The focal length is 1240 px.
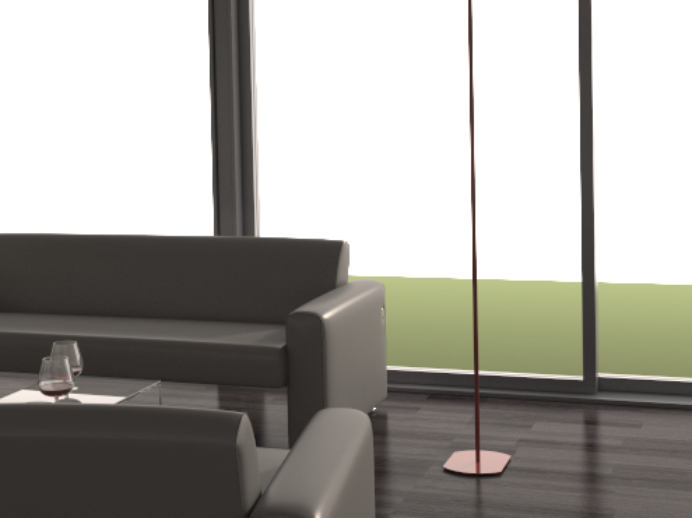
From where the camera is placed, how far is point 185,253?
5.33 metres

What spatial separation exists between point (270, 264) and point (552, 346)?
6.30 feet

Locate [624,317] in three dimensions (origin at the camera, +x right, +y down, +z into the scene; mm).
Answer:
(1600, 332, 7259)

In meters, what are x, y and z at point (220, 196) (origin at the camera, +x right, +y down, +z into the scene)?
(-0.58, -0.29, 5.72)

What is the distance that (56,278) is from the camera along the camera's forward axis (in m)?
5.48

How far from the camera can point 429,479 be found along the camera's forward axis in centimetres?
430

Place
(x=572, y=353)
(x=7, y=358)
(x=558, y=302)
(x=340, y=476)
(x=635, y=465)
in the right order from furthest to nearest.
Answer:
1. (x=558, y=302)
2. (x=572, y=353)
3. (x=7, y=358)
4. (x=635, y=465)
5. (x=340, y=476)

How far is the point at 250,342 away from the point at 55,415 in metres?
2.18

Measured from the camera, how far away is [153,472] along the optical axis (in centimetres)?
237

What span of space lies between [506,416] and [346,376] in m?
0.79

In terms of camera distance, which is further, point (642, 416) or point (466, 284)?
point (466, 284)

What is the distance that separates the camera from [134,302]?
535 cm

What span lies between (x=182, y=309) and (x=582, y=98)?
1.91 m

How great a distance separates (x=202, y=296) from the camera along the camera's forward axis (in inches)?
207

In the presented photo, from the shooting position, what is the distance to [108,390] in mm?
4145

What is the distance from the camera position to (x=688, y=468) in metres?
4.39

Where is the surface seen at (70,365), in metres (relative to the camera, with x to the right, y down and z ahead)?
(-0.87, 0.33, 3.92)

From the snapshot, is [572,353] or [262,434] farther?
[572,353]

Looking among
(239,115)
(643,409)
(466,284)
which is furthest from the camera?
(466,284)

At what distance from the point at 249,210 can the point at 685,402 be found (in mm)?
2084

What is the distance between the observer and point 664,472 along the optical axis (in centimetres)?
435

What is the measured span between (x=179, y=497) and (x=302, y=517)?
0.79 ft
